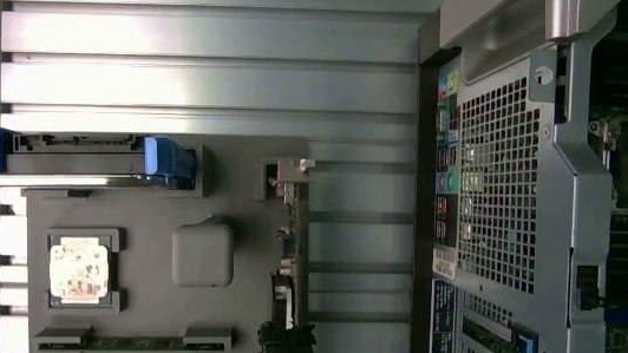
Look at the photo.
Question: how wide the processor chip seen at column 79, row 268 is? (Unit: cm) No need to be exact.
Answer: Probably around 4 cm.

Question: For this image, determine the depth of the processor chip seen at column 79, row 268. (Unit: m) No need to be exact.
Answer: The processor chip seen at column 79, row 268 sits about 0.35 m away.

